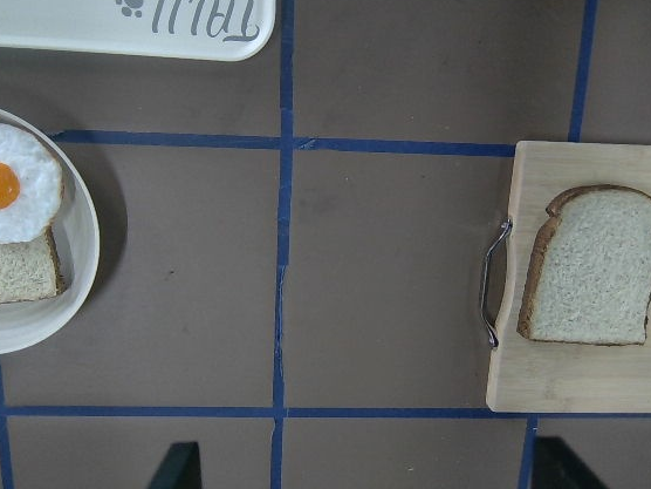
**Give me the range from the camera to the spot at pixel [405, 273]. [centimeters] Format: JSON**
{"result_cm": 46.7}

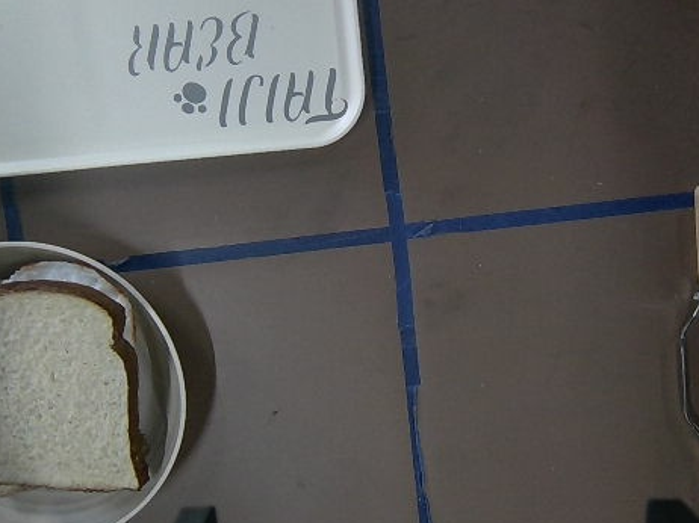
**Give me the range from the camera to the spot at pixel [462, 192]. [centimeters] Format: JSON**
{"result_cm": 44.2}

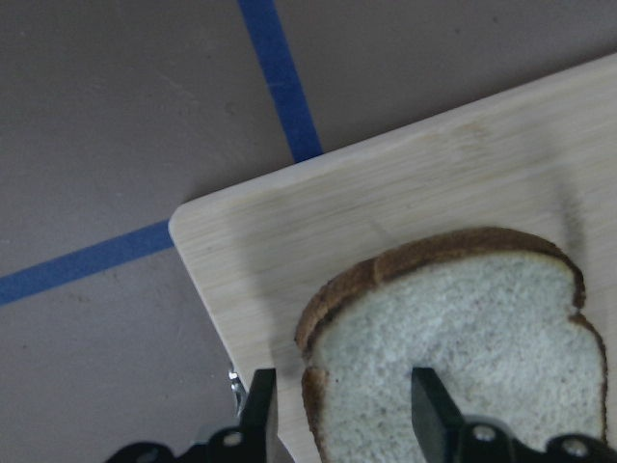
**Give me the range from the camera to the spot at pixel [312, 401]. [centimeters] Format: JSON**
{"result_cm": 15.2}

